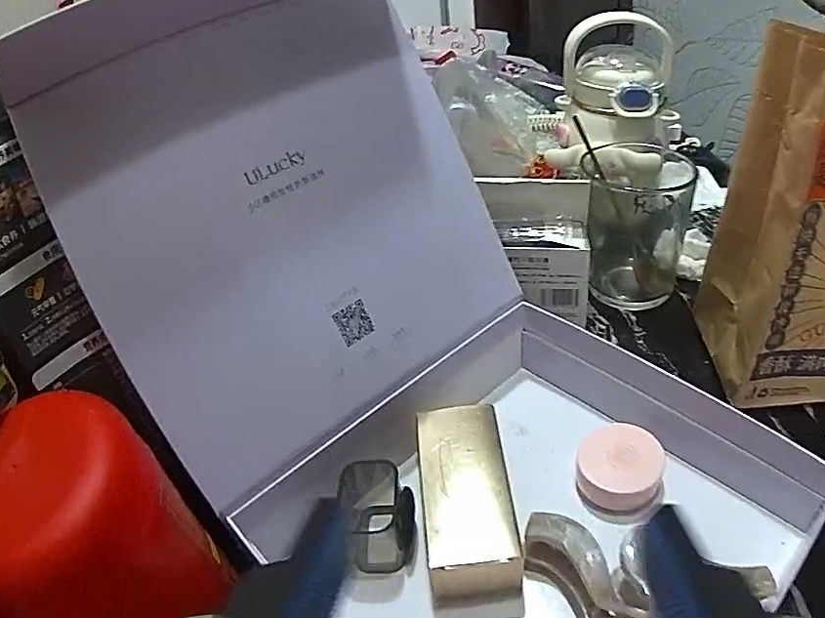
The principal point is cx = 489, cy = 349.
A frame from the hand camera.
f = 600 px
camera frame is x forward, y left, z up. where is the pink round compact, in cm? [32.0, -7.0, -6.0]
Estimate the offset from the camera to the wavy beige hair clip in cm, expressed along x forward, y left, z up. [25.4, -4.8, -10.8]
